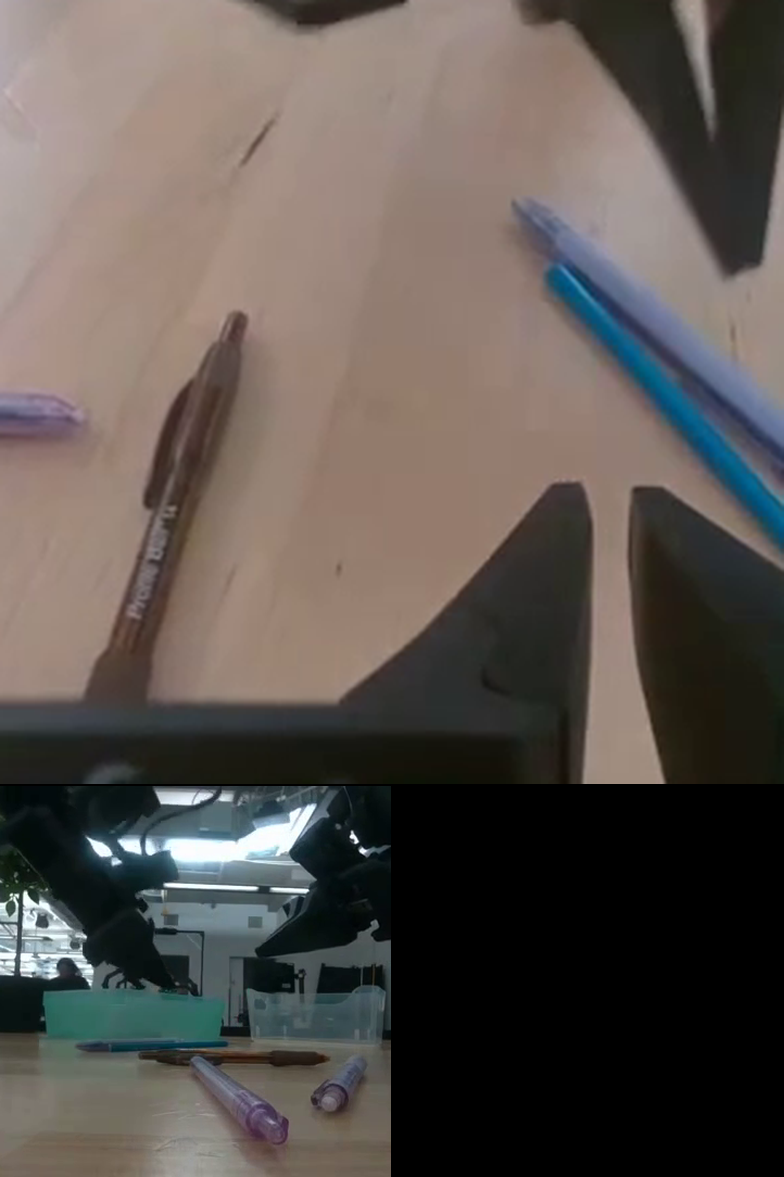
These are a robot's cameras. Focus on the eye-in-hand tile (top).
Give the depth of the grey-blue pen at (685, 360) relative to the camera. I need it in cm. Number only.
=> 25
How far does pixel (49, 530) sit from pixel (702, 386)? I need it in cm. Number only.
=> 18
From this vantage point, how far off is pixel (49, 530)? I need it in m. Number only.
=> 0.21
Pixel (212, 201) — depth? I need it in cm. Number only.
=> 29
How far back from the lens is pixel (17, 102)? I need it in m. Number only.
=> 0.31
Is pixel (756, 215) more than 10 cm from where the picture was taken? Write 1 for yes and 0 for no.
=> 1
